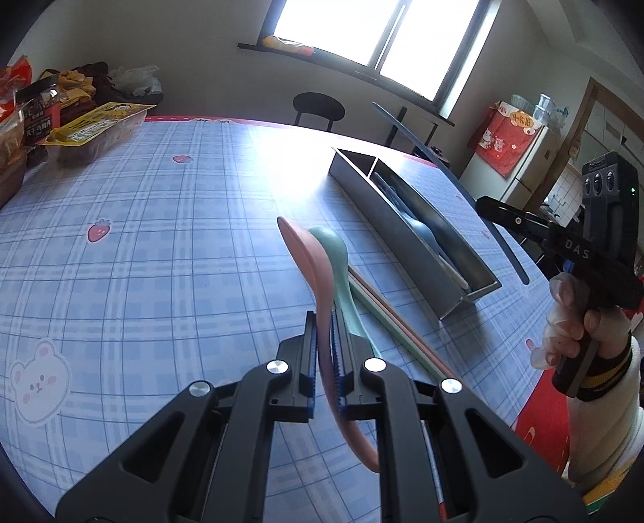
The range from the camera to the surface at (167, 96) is 779 mm.
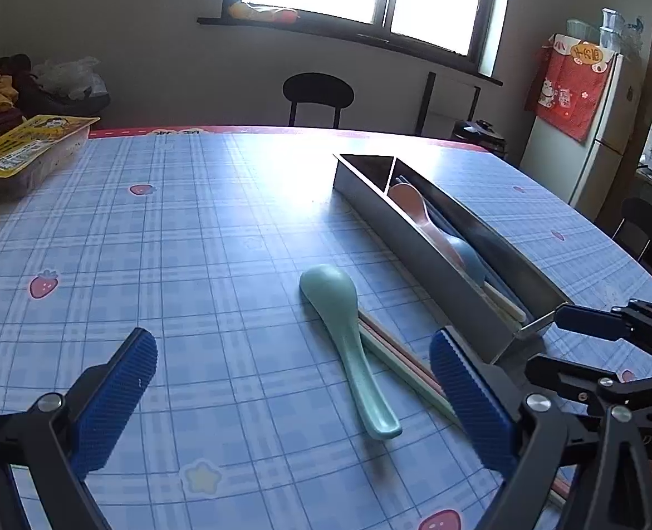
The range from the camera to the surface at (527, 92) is 1622 mm.
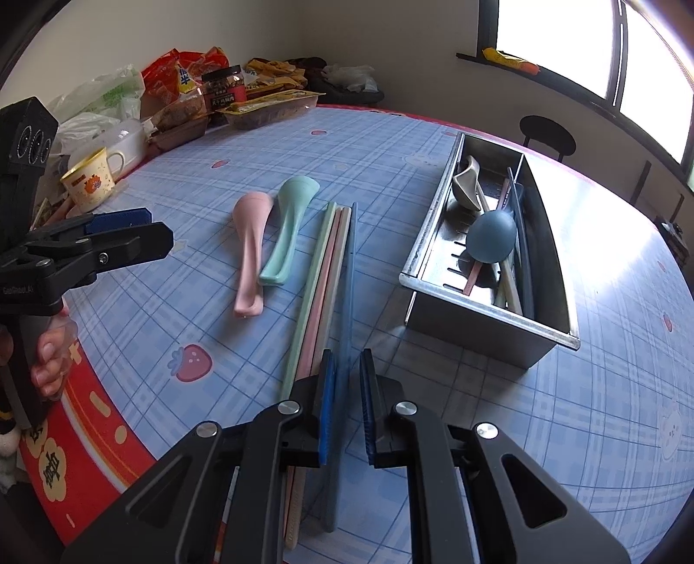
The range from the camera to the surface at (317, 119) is 427 mm.
